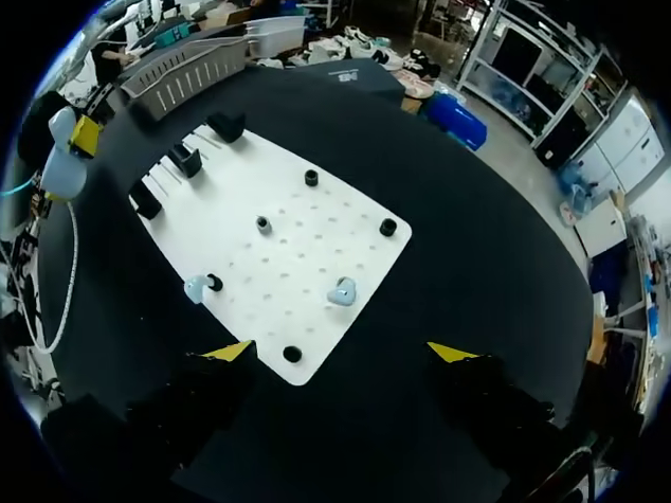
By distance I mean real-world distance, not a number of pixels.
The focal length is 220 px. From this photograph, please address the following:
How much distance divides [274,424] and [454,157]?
344 mm

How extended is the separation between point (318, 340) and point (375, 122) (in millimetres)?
262

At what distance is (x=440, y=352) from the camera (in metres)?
0.08

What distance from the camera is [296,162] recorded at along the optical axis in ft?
0.67

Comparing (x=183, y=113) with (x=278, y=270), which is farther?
(x=183, y=113)

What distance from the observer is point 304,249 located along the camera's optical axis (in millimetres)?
172

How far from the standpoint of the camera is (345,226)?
0.598ft

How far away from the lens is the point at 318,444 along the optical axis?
0.12 metres

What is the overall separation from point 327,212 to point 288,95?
229 millimetres

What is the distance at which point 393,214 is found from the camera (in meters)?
0.19

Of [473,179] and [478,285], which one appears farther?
[473,179]

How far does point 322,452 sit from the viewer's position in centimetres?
11.9

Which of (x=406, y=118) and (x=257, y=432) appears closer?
(x=257, y=432)

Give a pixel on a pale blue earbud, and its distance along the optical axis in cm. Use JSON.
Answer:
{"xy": [342, 291], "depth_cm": 12.9}

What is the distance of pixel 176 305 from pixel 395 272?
7.54 inches

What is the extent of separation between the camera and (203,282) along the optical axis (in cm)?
13.4

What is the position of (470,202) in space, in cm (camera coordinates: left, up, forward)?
(-15.2, 5.7, 21.5)

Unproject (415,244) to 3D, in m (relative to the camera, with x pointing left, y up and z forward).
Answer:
(-0.071, 0.007, 0.189)
